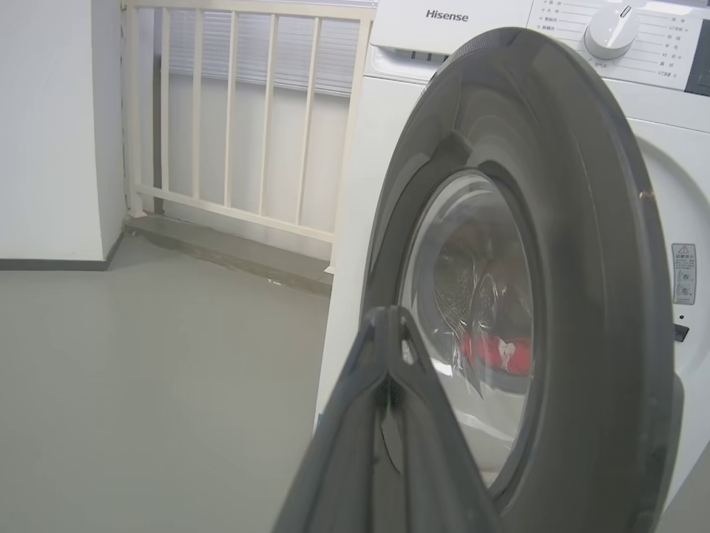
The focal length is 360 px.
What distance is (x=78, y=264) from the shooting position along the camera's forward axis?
153.4cm

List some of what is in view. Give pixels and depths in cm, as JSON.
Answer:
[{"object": "white railing", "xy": [239, 118], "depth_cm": 159.7}]

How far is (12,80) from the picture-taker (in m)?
1.281

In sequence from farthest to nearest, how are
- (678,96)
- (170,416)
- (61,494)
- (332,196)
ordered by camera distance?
(332,196) → (170,416) → (61,494) → (678,96)

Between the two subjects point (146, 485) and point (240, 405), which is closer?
point (146, 485)

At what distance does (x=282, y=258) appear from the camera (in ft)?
5.520

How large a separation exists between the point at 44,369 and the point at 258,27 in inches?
53.19

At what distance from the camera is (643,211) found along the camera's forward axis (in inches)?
4.54

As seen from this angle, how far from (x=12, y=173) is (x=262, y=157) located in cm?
88.5

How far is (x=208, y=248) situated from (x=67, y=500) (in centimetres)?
122.1

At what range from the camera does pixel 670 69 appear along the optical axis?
373mm

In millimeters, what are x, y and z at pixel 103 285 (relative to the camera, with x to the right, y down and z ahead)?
(-972, 75, 1458)

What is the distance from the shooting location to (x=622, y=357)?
0.114 metres

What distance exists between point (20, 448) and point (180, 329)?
541 millimetres

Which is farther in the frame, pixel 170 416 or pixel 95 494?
pixel 170 416

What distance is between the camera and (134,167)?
71.05 inches

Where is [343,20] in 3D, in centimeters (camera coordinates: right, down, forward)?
(-3.8, -84.7, 126.9)

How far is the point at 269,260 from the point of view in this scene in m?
1.658
